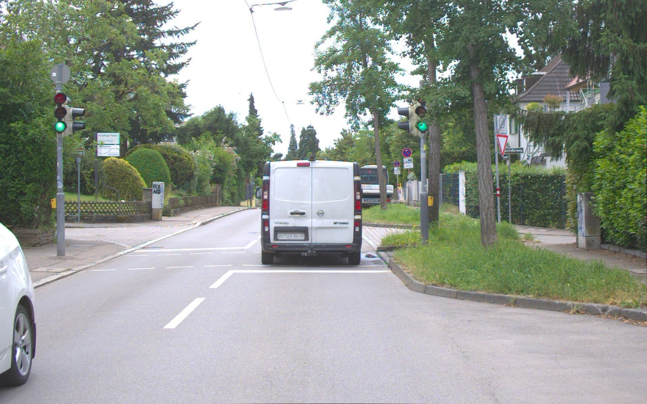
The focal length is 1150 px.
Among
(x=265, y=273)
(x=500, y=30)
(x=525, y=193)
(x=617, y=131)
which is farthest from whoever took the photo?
(x=525, y=193)

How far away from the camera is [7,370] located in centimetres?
811

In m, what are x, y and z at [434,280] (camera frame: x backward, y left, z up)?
(-15.76, -1.55, -1.12)

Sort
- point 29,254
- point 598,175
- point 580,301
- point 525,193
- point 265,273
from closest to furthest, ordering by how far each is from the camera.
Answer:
point 29,254, point 580,301, point 265,273, point 598,175, point 525,193

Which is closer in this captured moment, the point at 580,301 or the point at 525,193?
the point at 580,301

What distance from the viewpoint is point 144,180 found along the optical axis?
47.4 m

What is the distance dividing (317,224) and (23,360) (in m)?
12.0

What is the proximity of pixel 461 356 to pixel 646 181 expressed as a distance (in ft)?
34.9

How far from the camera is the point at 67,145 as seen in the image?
86.0 ft

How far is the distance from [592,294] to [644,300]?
0.61 meters

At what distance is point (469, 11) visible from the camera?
55.3 ft

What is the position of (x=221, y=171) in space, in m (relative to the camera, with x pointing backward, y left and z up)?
(-66.18, 5.72, 1.52)

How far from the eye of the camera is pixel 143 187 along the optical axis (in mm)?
47352

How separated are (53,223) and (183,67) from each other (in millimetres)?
43222

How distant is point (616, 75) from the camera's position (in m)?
24.9

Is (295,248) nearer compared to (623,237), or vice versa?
(295,248)

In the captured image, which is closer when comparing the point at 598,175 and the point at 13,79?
the point at 598,175

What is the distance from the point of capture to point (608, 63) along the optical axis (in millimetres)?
24910

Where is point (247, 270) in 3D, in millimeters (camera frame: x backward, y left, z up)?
(-20082, 1276, -1264)

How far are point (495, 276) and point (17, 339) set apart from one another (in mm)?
7729

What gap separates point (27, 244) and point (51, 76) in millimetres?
18056

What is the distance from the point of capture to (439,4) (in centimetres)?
1728

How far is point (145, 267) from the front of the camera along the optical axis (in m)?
21.8
